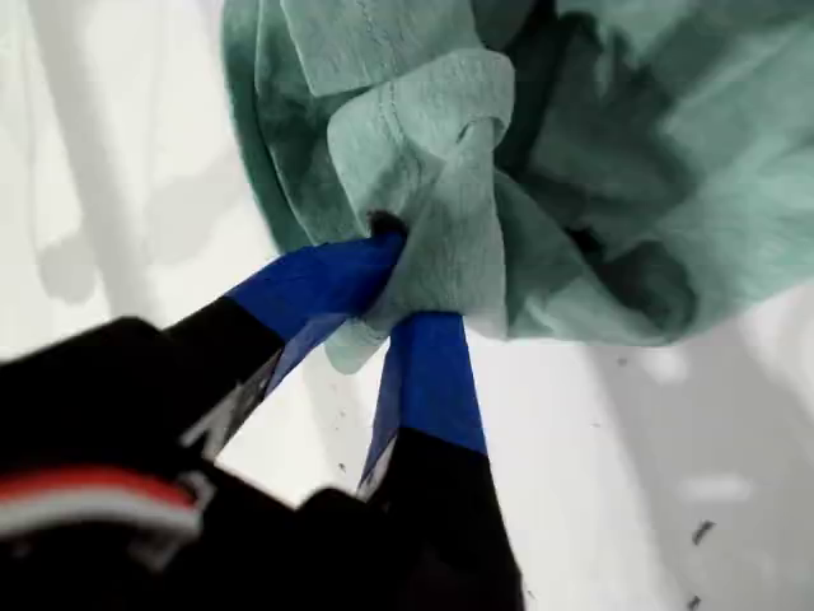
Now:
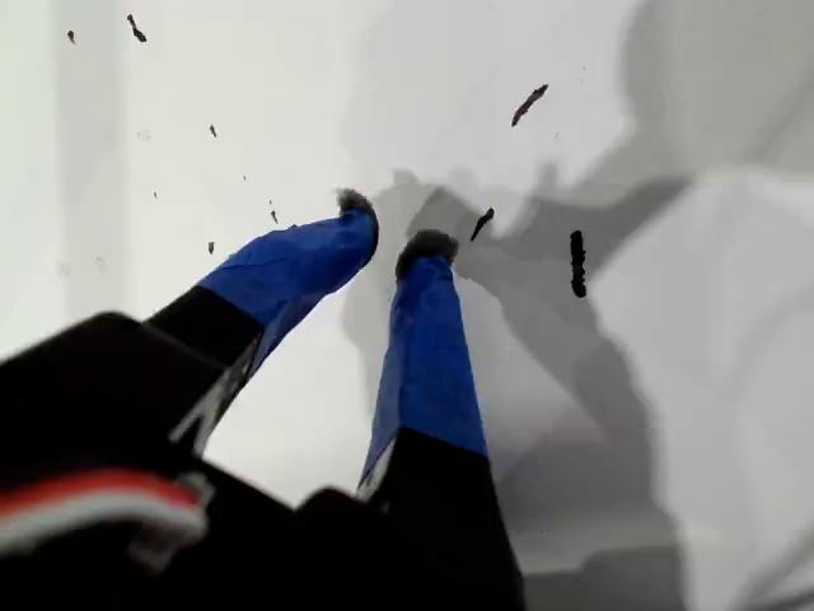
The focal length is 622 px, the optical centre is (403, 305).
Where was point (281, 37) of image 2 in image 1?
[513, 449]
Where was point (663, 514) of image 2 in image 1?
out of view
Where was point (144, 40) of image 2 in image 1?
hidden
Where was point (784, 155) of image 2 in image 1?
out of view
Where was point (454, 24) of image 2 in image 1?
[633, 445]
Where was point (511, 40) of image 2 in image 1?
[675, 454]
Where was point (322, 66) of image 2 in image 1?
[547, 466]
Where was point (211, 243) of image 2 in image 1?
hidden
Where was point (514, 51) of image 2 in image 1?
[679, 460]
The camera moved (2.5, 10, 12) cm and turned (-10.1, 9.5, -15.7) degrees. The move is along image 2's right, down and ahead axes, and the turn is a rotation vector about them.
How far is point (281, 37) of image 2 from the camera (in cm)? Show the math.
In image 1: (513, 449)
Lens distortion: small
Corrected for the turn = (513, 449) rotated by (10.1, -9.5, 15.7) degrees = (382, 347)
Shift in y = 347 - 37 = 310 px
Pixels from centre = 347 - 305 = 42 px
Depth = (focal length · move down - pixels from centre · move ahead) / shift = (622 · 10 - 42 · 12) / 310 = (6220 - 504) / 310 = 5716 / 310 = 18.4 cm
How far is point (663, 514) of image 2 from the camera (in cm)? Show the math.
In image 1: out of view, so can't triangulate
Estimated depth ≈ 16.7 cm
